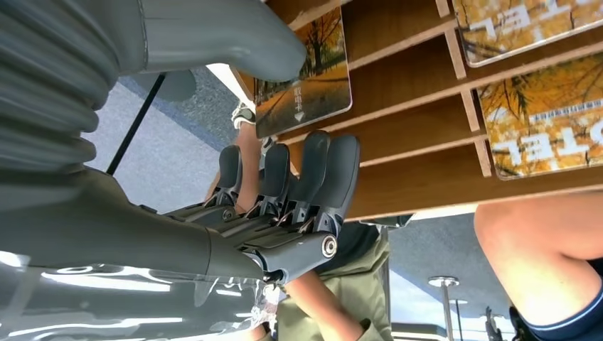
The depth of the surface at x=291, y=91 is 13.9 cm.
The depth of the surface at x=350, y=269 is 73.4 cm.
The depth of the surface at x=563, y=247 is 33.3 cm.
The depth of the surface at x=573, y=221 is 33.2 cm.
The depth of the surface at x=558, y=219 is 33.6 cm.
